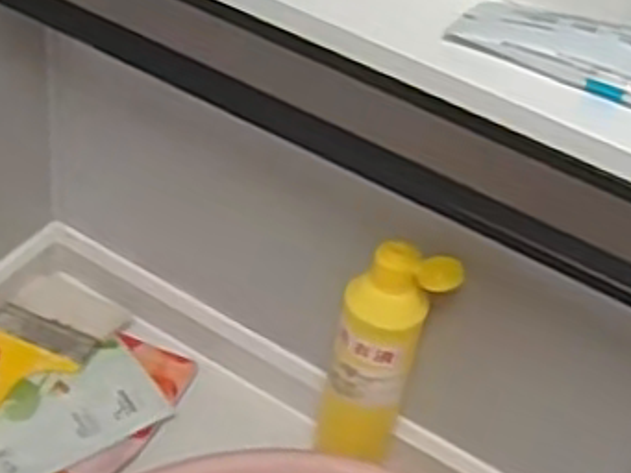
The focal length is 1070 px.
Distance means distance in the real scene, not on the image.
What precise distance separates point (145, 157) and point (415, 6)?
43.1 centimetres

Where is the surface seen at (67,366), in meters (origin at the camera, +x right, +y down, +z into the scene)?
(-0.196, 0.103, 0.838)

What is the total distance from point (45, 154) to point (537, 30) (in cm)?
50.3

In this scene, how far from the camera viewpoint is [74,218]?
3.076 ft

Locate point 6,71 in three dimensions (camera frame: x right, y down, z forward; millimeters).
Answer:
(-236, -126, 801)

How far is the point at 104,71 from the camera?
83.0 cm

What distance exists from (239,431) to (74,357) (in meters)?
0.146

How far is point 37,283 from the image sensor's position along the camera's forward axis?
0.915m

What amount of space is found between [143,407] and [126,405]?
1.3 cm

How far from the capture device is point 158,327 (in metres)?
0.902

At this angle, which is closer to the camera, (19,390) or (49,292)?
(19,390)

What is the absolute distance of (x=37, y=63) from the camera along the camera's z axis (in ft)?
2.633

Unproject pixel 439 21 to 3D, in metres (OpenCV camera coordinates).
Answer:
(0.061, -0.107, 0.528)

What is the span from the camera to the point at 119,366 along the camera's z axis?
2.768 ft

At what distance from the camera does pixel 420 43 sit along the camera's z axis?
0.519 metres

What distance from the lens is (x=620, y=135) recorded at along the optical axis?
49.4cm

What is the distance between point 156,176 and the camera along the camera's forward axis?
3.054ft

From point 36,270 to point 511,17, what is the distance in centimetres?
54.3

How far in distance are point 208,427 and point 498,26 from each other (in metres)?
0.453
